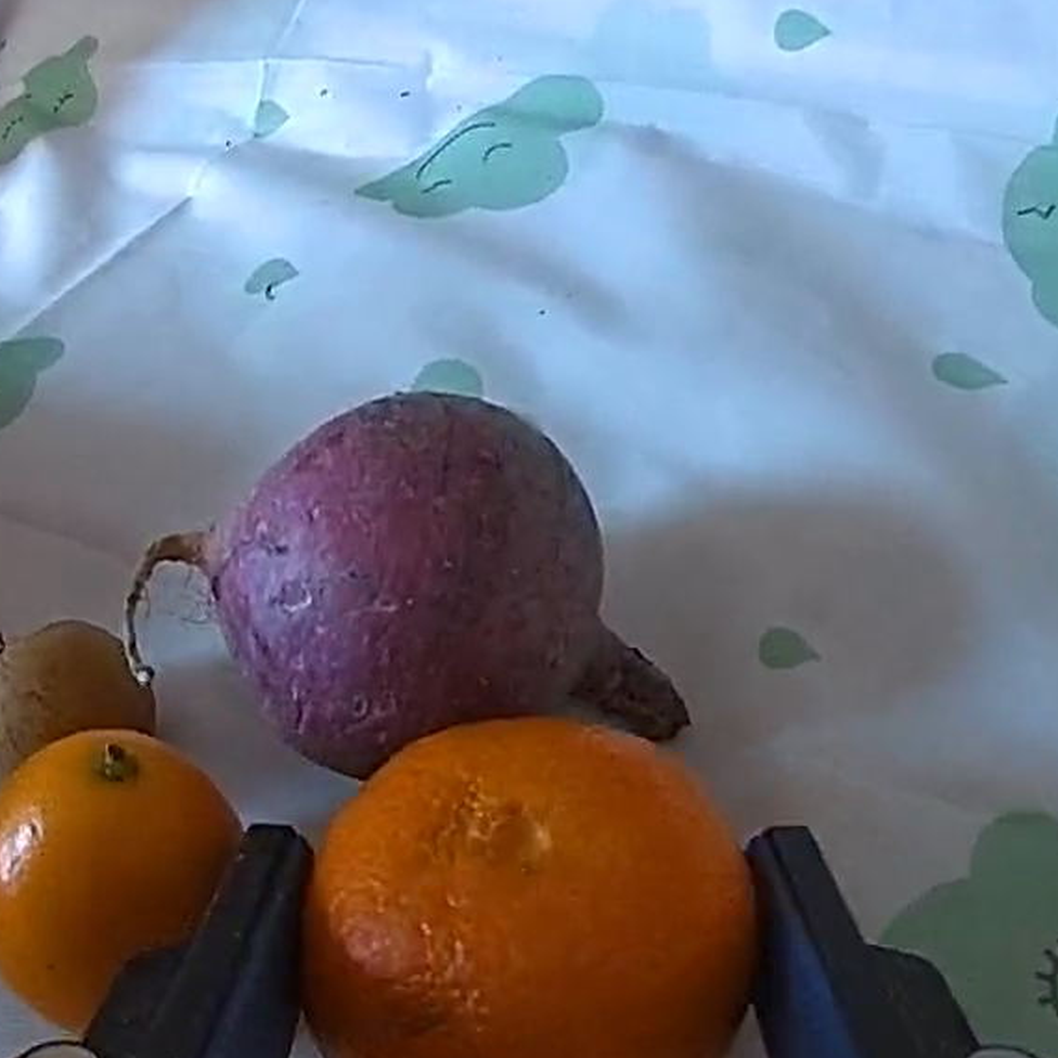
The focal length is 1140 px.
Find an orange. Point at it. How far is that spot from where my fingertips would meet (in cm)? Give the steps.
Where the fingertips would meet: pixel (530, 875), depth ≈ 12.9 cm
Orange: pixel (531, 903), depth ≈ 9.6 cm
Ahead = object depth - fingertip depth = 9.6 - 12.9 = -3.3 cm
Right of the fingertips ≈ 0.0 cm
Down from the fingertips ≈ -0.7 cm
Straight-line distance = sqrt(ahead^2 + right^2 + down^2) = sqrt((-3.3)^2 + 0.0^2 + (-0.7)^2) = 3.4 cm
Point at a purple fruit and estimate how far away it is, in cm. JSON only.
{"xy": [409, 576], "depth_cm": 12.5}
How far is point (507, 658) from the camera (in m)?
0.128
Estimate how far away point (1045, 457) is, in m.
0.180
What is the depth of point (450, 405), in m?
0.137
